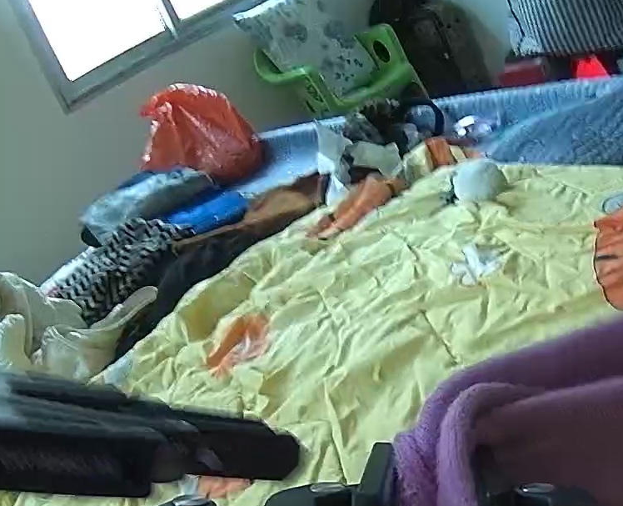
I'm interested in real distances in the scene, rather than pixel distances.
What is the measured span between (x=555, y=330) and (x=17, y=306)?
2.554ft

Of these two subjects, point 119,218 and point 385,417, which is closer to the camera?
point 385,417

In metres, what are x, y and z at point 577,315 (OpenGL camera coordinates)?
(0.204, -0.047, -0.448)

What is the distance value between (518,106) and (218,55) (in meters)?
1.765

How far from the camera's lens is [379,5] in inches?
109.55

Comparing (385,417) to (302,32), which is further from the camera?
(302,32)

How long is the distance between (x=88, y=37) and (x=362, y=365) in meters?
2.111

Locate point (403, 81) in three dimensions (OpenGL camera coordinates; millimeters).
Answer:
(347, 686, -2400)

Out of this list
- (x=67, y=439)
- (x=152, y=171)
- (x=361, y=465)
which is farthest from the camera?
(x=152, y=171)

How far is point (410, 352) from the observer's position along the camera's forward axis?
50.8 cm

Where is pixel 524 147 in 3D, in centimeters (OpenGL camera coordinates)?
(28.6, 14.9, -81.1)

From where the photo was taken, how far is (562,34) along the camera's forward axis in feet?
5.361

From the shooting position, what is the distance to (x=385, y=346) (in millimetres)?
518

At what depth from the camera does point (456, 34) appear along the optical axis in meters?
2.632

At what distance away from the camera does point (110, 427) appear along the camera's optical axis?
0.497ft

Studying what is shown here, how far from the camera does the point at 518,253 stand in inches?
22.45

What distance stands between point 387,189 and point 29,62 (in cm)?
177.6

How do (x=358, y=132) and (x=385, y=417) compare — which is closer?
(x=385, y=417)

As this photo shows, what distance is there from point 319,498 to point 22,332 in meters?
0.847

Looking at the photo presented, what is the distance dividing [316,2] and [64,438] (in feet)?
8.544

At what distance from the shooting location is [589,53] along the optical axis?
5.476 ft

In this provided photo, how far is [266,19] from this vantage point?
2402 mm

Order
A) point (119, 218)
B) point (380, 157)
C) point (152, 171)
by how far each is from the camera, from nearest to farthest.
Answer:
point (380, 157) < point (119, 218) < point (152, 171)
